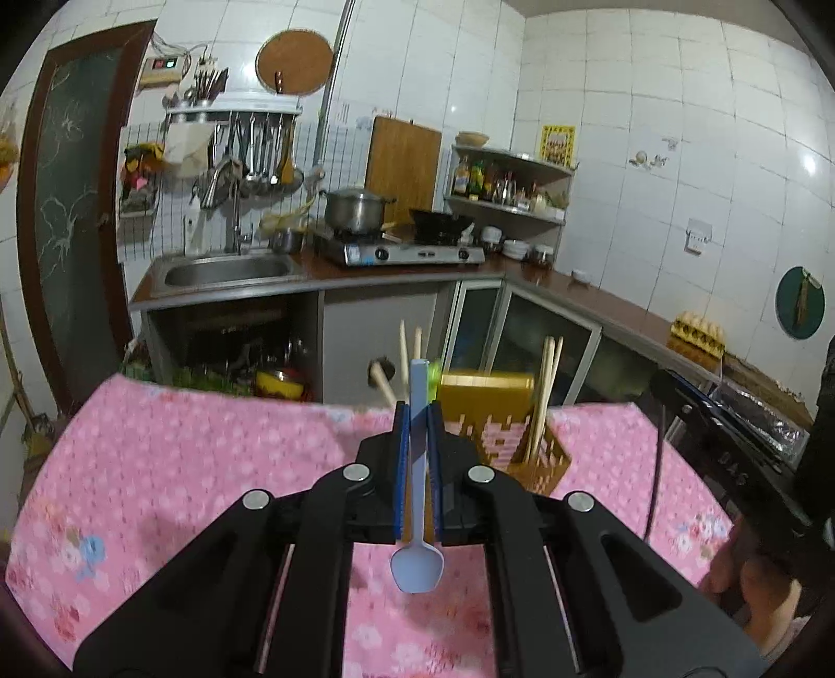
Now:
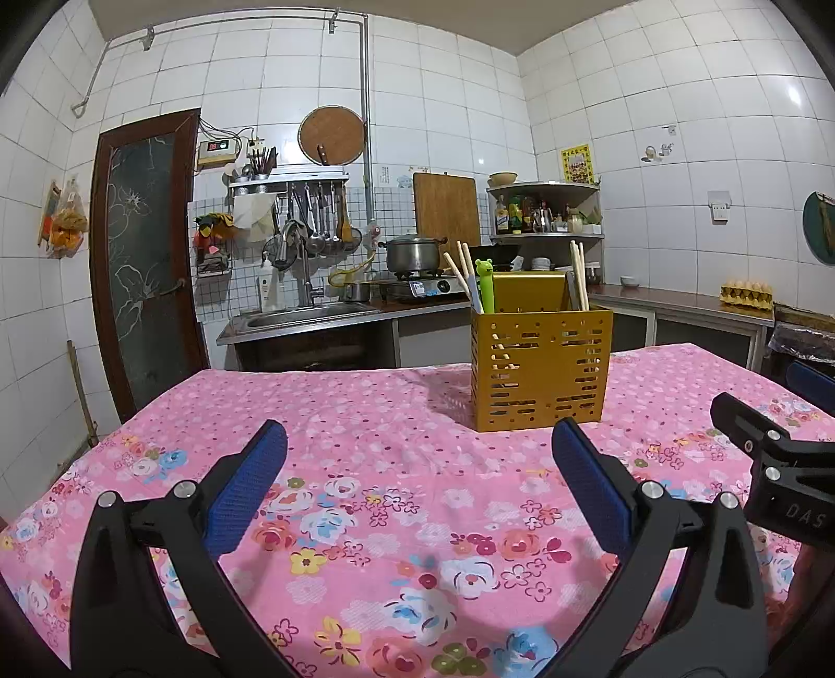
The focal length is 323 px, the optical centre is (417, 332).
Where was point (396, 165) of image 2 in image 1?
[359, 103]
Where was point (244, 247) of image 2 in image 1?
[174, 181]
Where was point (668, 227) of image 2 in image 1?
[636, 236]
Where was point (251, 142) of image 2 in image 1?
[202, 61]
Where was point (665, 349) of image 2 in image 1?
[607, 414]
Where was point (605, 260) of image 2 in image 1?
[559, 247]
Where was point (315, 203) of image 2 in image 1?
[259, 137]
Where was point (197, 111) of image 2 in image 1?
[152, 23]
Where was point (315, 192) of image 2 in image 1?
[261, 125]
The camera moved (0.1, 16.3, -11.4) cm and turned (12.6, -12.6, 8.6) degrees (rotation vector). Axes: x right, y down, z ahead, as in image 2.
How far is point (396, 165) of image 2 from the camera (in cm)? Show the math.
Same point in image 1: (359, 103)
Lens distortion: too large to triangulate
Depth ≈ 164.3 cm
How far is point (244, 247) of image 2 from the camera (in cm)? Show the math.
Same point in image 1: (174, 181)
Lens distortion: too large to triangulate
Depth ≈ 136.1 cm
